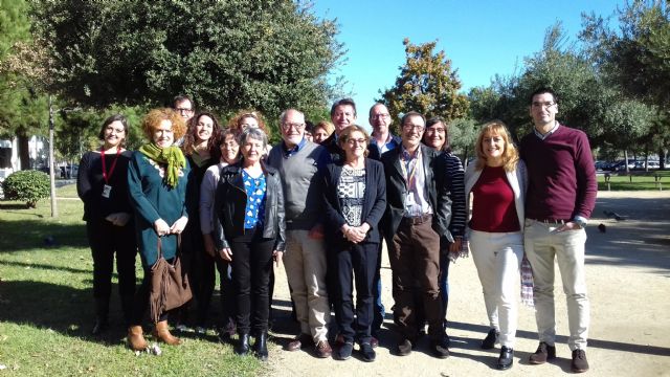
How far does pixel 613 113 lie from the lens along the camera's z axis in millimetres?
23438

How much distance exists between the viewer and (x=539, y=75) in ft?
71.3

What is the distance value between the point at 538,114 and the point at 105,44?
21.6 feet

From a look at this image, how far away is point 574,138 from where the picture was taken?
4.18 meters

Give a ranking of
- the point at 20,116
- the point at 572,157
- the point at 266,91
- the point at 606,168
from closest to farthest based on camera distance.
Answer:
the point at 572,157 < the point at 266,91 < the point at 20,116 < the point at 606,168

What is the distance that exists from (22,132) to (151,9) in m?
21.7

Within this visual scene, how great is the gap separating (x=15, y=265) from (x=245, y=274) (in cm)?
563

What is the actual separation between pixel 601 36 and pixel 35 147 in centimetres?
4854

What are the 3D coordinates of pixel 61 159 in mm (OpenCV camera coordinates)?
(-34786, -3658, 66062)

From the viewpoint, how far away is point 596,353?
15.2 feet

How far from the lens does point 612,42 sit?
12.9m

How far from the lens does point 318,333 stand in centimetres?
465

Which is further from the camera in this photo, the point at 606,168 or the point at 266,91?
the point at 606,168

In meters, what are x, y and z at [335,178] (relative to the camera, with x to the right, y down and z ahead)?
(0.00, -0.08, 4.41)

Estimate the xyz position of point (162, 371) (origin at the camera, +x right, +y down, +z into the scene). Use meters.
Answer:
(-1.40, 1.49, 4.23)

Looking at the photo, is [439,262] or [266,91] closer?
[439,262]

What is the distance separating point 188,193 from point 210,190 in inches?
10.7

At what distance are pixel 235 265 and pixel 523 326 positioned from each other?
306cm

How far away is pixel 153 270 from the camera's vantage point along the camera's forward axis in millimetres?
4527

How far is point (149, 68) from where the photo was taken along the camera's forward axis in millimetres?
7934

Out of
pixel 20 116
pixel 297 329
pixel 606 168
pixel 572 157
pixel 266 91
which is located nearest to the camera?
pixel 572 157

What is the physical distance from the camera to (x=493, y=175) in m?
4.40

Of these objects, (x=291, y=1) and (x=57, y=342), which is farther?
(x=291, y=1)
